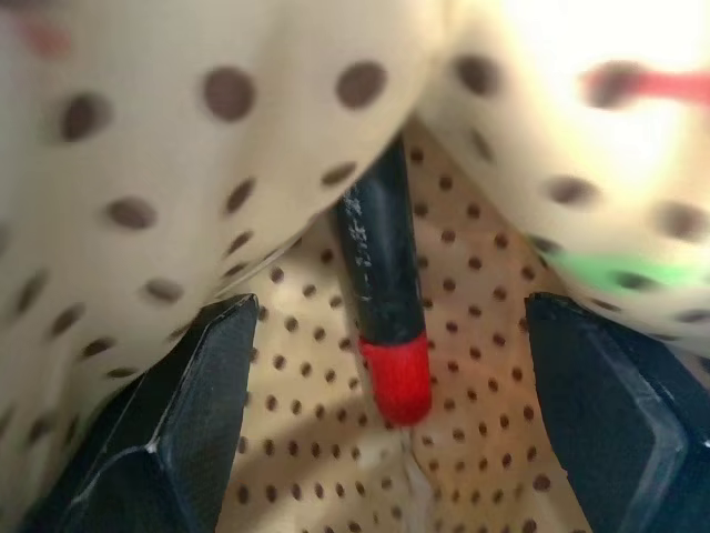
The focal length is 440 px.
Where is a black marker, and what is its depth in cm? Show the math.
Location: (378, 284)
Opposite edges: (352, 287), (418, 279)
Size in the image = sqrt((418 - 352)**2 + (287 - 279)**2) = 66 px
Physical size ~ 1.6 cm
Depth = focal length * physical size / size in the image = 440 * 1.6 / 66 = 10.7 cm
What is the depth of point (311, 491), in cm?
12.9
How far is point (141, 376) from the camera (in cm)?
6.7
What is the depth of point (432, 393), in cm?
12.5
